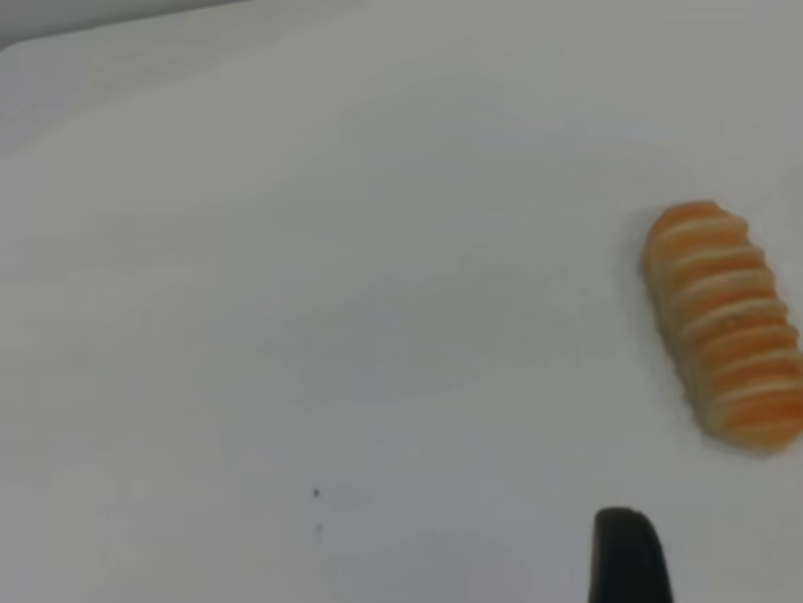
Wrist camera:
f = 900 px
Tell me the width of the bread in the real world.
Roughly 62 mm
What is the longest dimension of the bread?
Roughly 138 mm
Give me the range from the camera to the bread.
Roughly 457 mm
